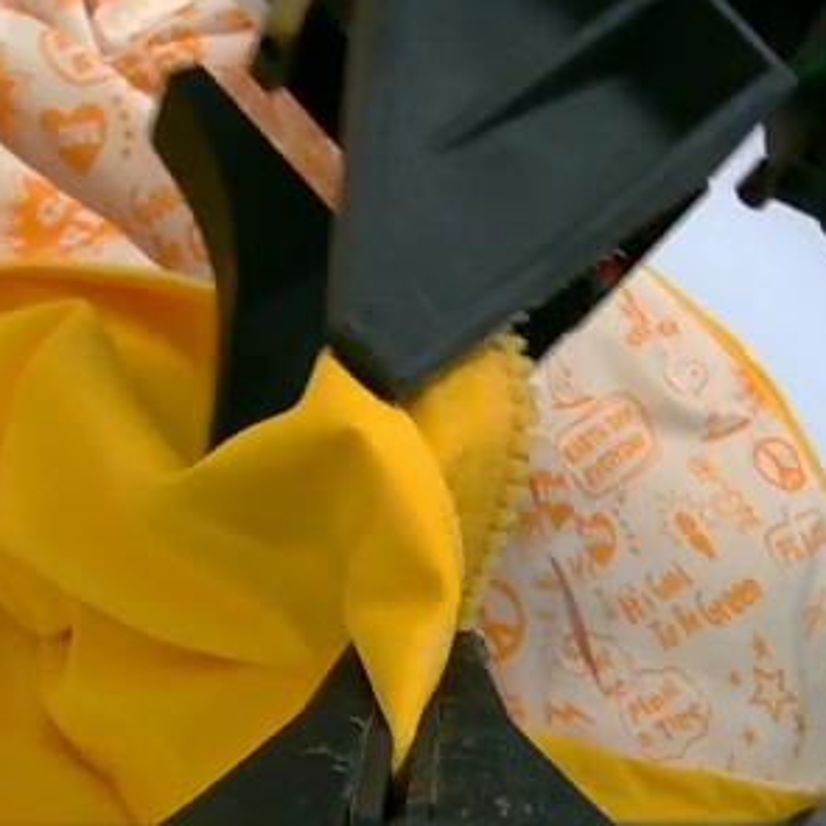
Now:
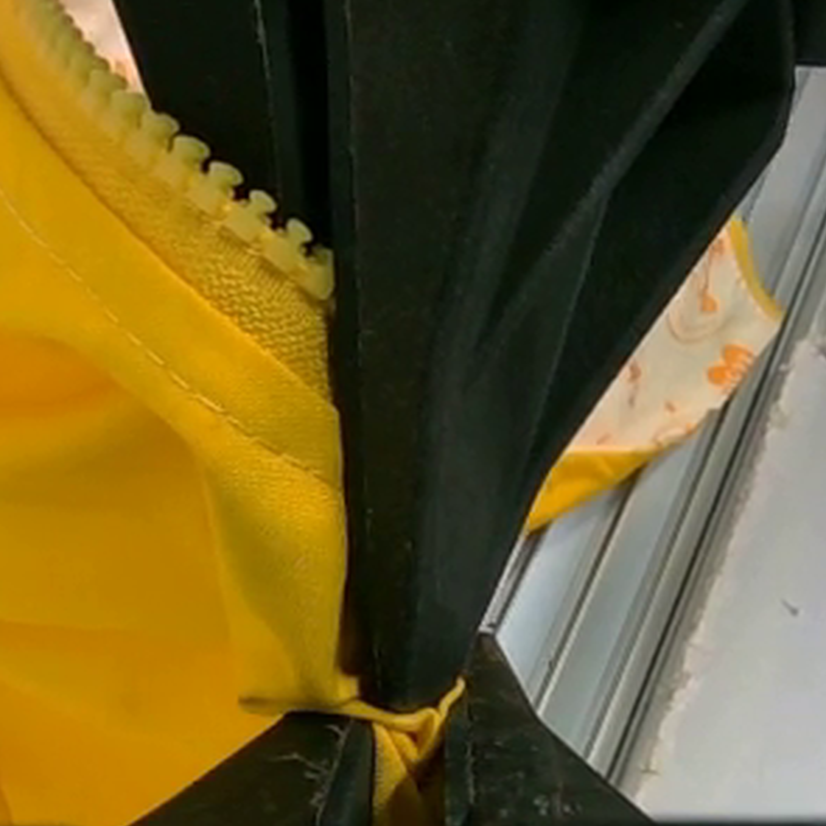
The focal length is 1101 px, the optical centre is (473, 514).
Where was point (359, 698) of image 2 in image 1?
moved
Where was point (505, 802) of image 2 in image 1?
on the gripper
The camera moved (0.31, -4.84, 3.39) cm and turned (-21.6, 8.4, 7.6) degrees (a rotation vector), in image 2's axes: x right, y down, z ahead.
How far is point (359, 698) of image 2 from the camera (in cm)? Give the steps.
In image 1: it moved, so can't triangulate
Depth by eye ≈ 11.2 cm
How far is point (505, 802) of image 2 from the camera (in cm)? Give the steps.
In image 1: it moves with the camera, so can't triangulate
Depth by eye ≈ 8.6 cm
